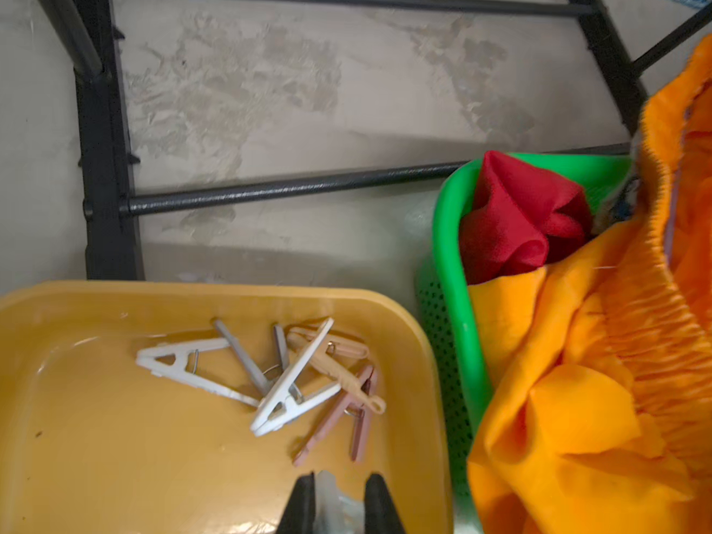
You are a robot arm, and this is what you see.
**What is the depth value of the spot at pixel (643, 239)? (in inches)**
7.9 inches

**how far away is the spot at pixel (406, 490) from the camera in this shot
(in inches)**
8.8 inches

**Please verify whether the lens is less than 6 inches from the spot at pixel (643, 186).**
no

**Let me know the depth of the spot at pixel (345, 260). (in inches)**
10.8 inches

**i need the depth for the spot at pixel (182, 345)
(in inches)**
8.5 inches

